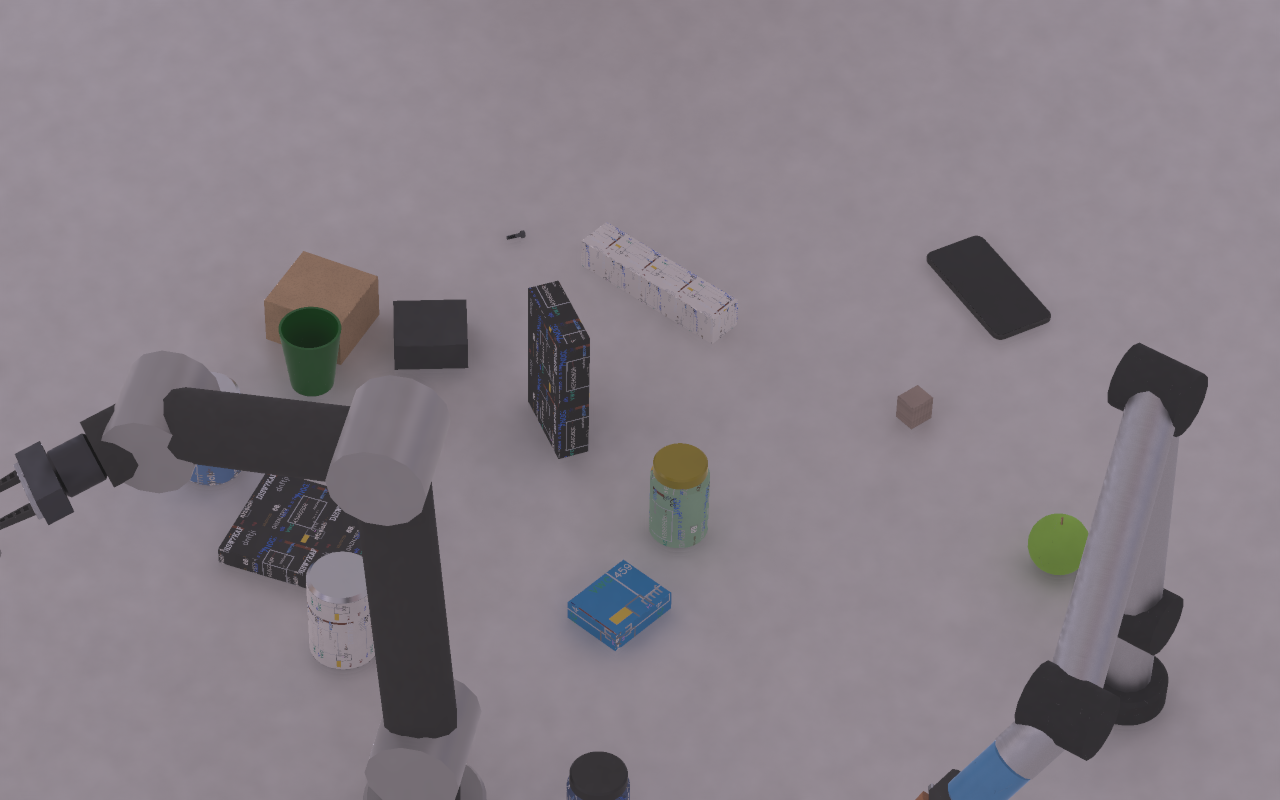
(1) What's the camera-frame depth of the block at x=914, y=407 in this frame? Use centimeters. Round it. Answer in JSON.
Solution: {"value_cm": 470}
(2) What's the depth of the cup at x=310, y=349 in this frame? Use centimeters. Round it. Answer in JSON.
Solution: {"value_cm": 468}
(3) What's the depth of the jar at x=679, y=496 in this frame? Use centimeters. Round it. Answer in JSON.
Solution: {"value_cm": 452}
